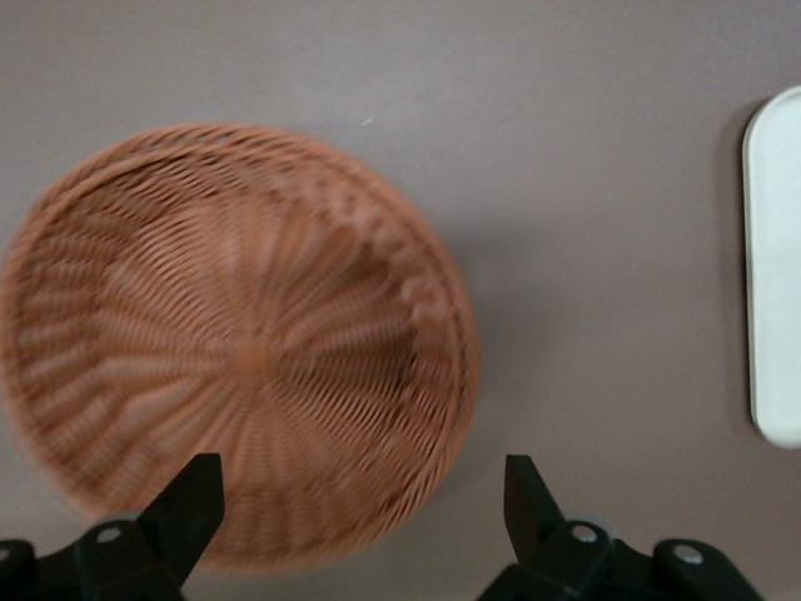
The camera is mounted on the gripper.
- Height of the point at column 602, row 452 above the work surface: 0 mm.
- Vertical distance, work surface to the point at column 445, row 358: 40 mm.
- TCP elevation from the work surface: 190 mm.
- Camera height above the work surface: 336 mm.
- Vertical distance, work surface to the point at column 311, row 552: 50 mm.
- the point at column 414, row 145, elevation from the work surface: 0 mm.
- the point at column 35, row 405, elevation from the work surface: 43 mm.
